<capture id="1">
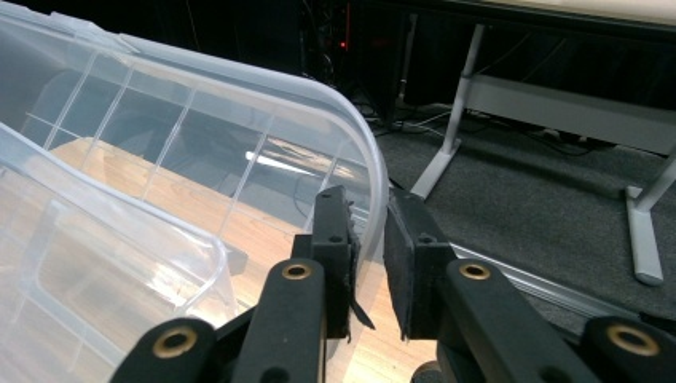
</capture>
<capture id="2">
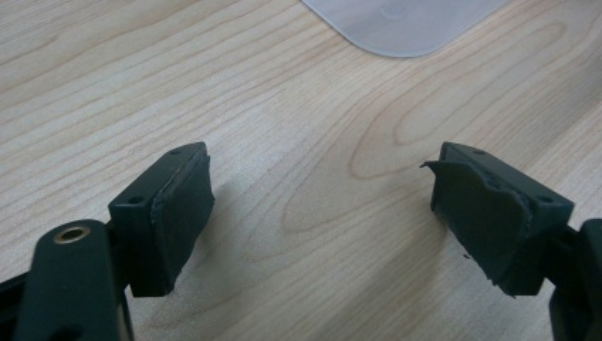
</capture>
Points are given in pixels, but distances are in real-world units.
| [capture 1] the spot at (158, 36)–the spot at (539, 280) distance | 1.57 metres |
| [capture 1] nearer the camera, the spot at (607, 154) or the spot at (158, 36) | the spot at (158, 36) |
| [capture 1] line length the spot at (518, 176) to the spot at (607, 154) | 0.53 metres |
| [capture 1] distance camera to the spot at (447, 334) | 0.07 metres |
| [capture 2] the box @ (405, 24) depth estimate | 0.14 metres |
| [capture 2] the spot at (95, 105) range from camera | 0.12 metres |
